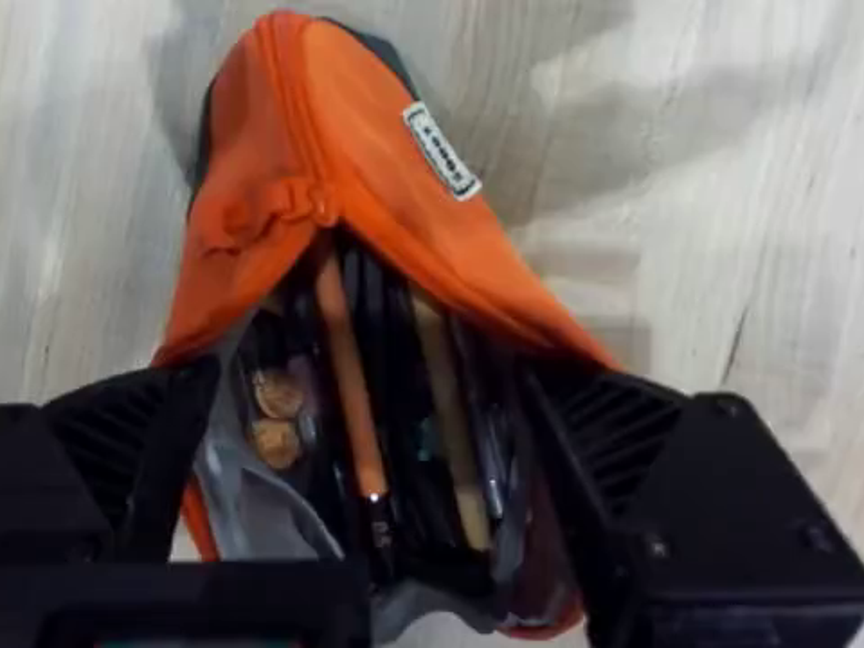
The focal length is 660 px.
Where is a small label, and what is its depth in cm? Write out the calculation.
Location: (447, 162)
Edge pixels: (408, 109), (471, 195)
Span in pixels = √((471 − 408)² + (195 − 109)²) = 107 px
True span ≈ 3.3 cm
Distance from the camera = focal length × true span / span in pixels = 660 × 3.3 / 107 = 20.4 cm
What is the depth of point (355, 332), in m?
0.22
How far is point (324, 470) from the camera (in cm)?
22.1
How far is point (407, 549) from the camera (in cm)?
22.1
